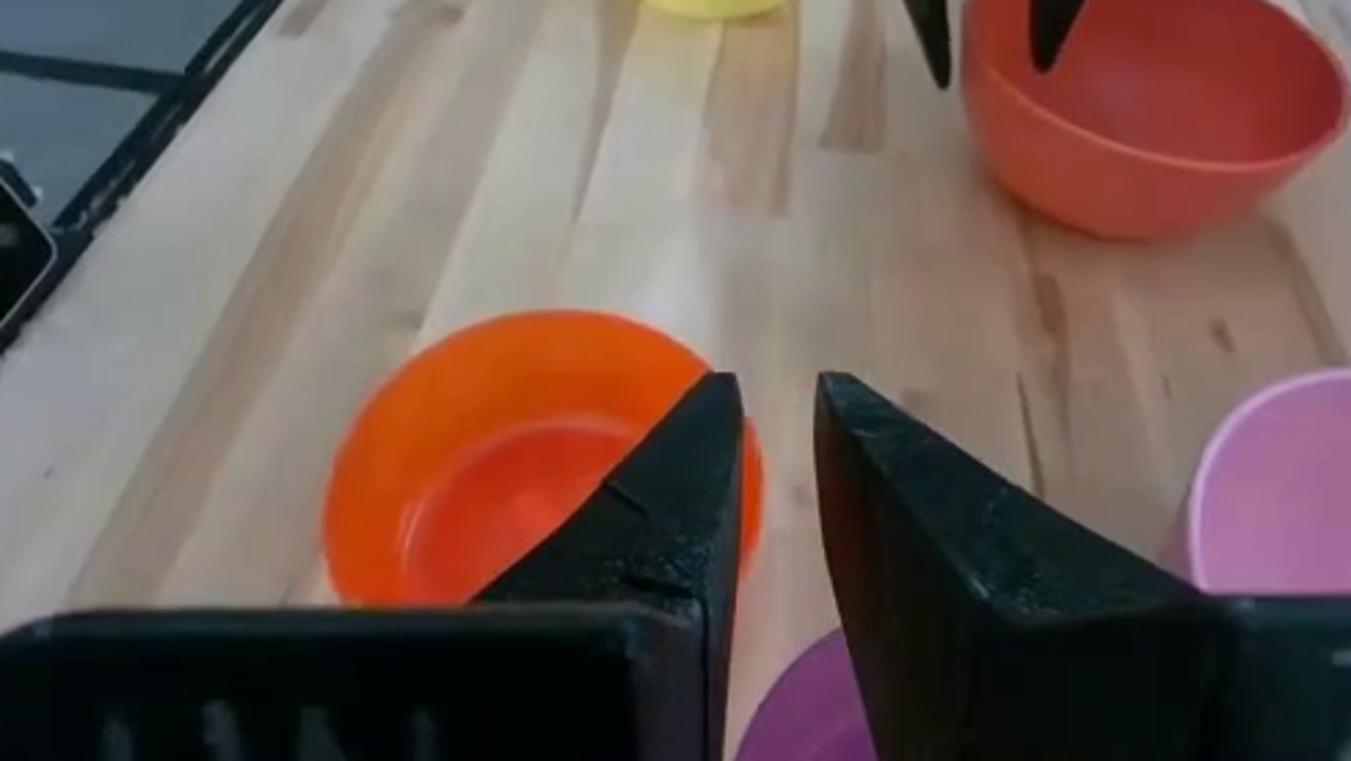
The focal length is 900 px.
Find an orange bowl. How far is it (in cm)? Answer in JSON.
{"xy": [1189, 106], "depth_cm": 40.3}
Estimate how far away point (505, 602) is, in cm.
5.8
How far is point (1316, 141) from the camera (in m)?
0.33
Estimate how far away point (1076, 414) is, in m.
0.32
